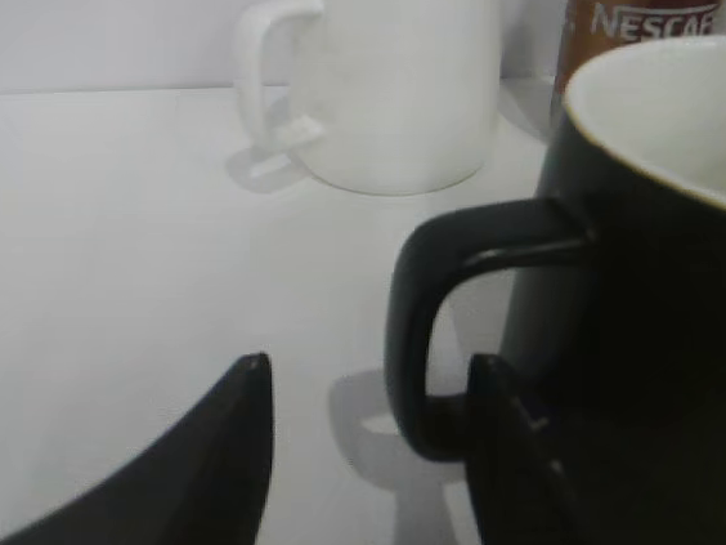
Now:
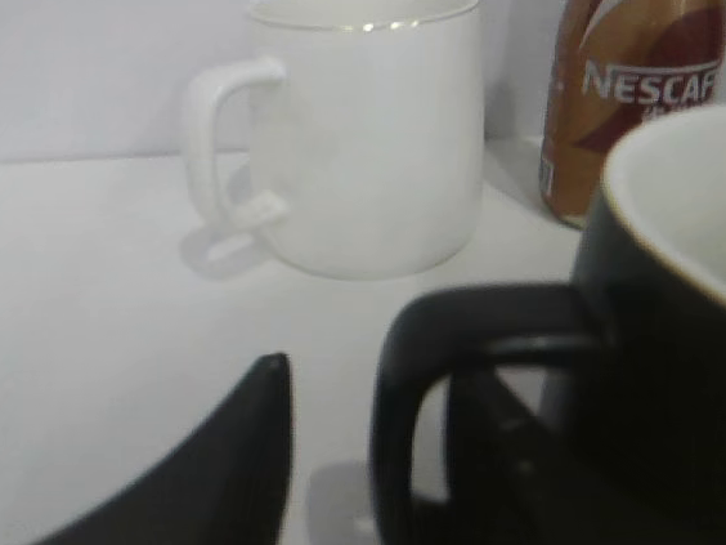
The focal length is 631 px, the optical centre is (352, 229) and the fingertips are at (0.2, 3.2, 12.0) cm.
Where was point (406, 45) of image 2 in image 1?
out of view
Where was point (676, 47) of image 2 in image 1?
out of view
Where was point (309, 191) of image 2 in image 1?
[342, 115]
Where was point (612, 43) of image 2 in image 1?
out of view
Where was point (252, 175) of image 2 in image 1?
[291, 101]
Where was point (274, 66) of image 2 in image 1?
[314, 0]
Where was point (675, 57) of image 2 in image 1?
[675, 0]
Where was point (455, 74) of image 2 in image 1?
[474, 10]
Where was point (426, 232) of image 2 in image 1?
[445, 154]
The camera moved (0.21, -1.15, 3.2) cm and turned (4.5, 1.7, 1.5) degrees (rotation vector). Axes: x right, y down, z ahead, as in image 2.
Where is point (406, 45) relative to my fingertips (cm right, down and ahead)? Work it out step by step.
Match in image 1: out of view, so can't triangulate
Depth by eye ≈ 19.2 cm
Right of the camera = (x - centre x) * depth / focal length = (406 - 352) * 19.2 / 631 = 1.6 cm
Down from the camera = (y - centre y) * depth / focal length = (45 - 229) * 19.2 / 631 = -5.6 cm
From the fingertips = (right, down, depth) - fingertips = (1.6, -5.6, 19.2) - (0.2, 3.2, 12.0) = (1.4, -8.8, 7.2) cm
Would the fingertips close on that exact spot? no
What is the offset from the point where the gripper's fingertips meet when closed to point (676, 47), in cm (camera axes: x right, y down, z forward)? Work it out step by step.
Match in image 1: out of view, so can't triangulate
Depth by eye ≈ 21.3 cm
Right of the camera = (x - centre x) * depth / focal length = (676 - 352) * 21.3 / 631 = 10.9 cm
Down from the camera = (y - centre y) * depth / focal length = (47 - 229) * 21.3 / 631 = -6.1 cm
From the fingertips = (right, down, depth) - fingertips = (10.9, -6.1, 21.3) - (0.2, 3.2, 12.0) = (10.7, -9.3, 9.3) cm
Would the fingertips close on that exact spot? no
